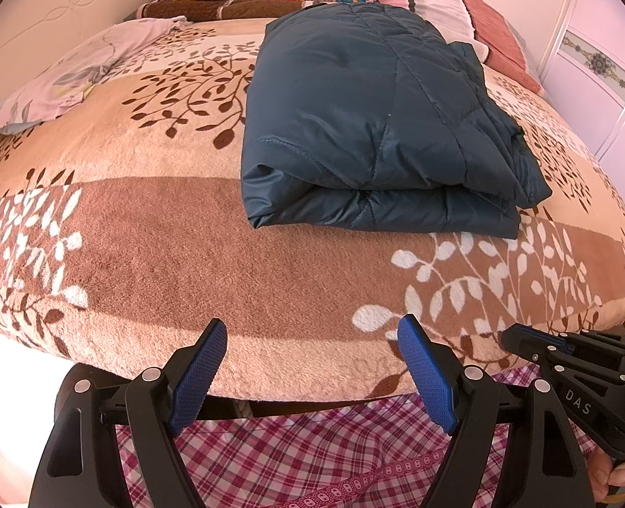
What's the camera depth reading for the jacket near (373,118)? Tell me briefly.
Around 14.0 centimeters.
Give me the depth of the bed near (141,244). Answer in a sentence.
It's about 18.7 centimeters away.
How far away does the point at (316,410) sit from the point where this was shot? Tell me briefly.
Close to 18.7 centimeters.
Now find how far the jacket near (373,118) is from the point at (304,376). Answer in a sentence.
It comes to 16.8 centimeters.
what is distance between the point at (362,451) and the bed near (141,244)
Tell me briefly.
Approximately 26.4 centimeters.
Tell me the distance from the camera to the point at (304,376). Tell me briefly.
Depth: 16.4 centimeters.
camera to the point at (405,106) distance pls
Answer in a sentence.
The camera is 14.4 centimeters from the point at (405,106).
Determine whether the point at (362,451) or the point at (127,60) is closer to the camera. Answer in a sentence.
The nearer one is the point at (362,451).
